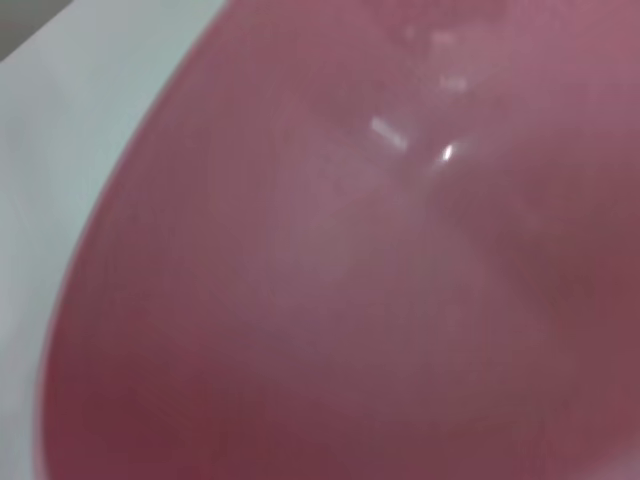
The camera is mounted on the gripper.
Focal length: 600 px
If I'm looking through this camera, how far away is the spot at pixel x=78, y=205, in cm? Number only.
42.9
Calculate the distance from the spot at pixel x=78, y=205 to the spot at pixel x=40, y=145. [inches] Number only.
3.7
